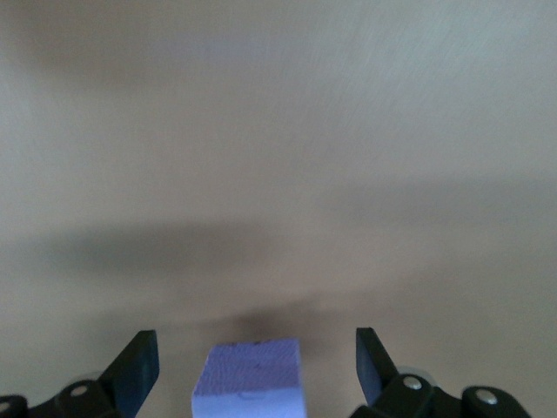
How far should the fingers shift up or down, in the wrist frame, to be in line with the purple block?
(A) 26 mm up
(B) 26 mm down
B

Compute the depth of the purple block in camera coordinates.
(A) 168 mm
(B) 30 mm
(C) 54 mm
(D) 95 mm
A

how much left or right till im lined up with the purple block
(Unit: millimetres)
4 mm left

